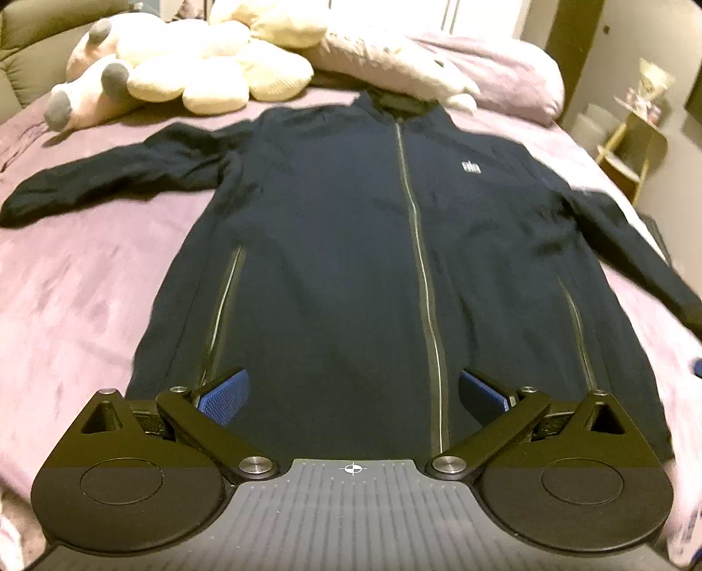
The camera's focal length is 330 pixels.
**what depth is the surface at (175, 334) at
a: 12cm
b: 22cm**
b

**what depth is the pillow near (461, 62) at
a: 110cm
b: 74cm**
b

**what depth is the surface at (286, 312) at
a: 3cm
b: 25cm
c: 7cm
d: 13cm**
b

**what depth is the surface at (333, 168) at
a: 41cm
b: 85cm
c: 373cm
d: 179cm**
a

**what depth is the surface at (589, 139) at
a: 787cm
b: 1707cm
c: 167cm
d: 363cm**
c

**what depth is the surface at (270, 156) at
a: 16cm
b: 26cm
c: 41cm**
c

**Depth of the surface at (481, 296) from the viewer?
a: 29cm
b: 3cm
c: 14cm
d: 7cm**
a

